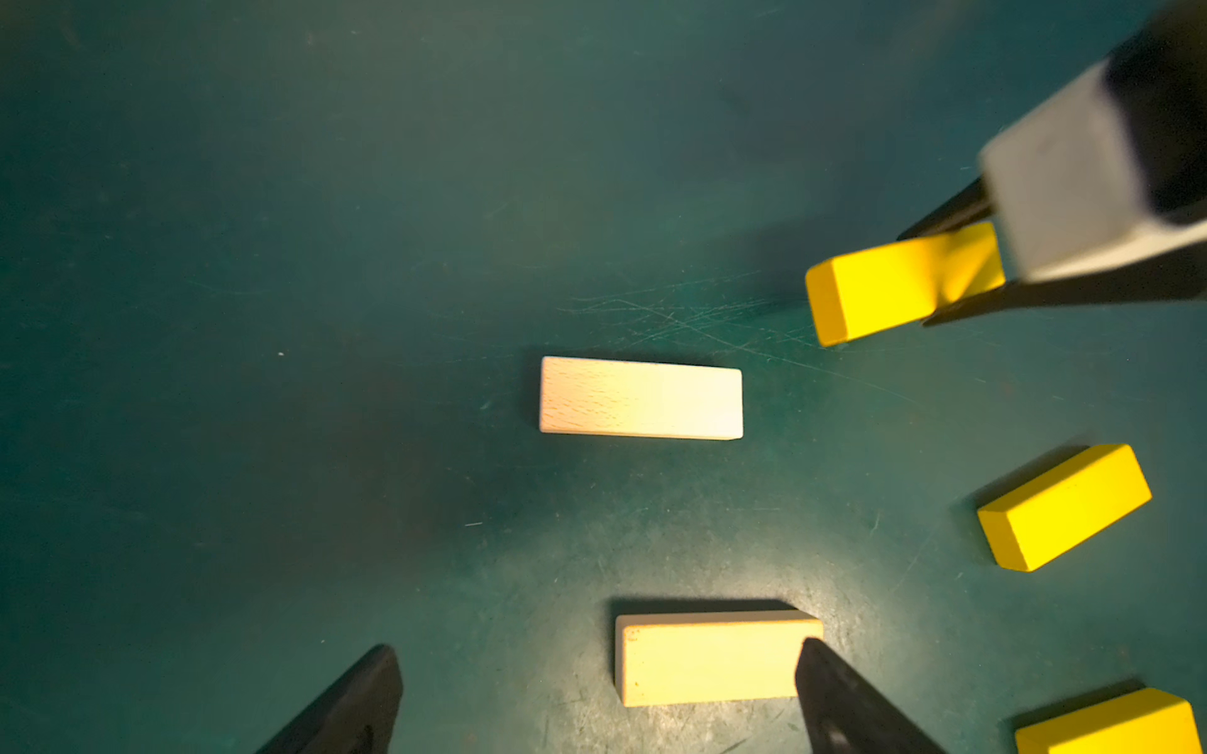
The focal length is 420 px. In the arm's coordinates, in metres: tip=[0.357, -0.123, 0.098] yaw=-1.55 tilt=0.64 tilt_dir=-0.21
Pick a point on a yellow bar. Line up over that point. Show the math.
Yellow bar: at (689, 658)
Going straight down, the gripper lands at: (567, 543)
Gap right in the picture ≈ 0.047 m
Gap up in the picture ≈ -0.041 m
Picture right, in the arm's axes = (cos(yaw), sin(yaw)) = (cos(-1.55), sin(-1.55)) = (0.021, -1.000)
Picture up, in the arm's axes = (-sin(yaw), cos(yaw)) = (1.000, 0.021)
Move = gap right × picture right + gap up × picture up = 0.047 × (0.021, -1.000) + (-0.041) × (1.000, 0.021) = (-0.040, -0.048) m
Goal = tip + move = (0.357, -0.123) + (-0.040, -0.048) = (0.317, -0.171) m
Distance to move = √((-0.040)² + (-0.048)²) = 0.062 m
Lined up before the move (within 0.02 m)? 0.062 ≥ 0.02, so no
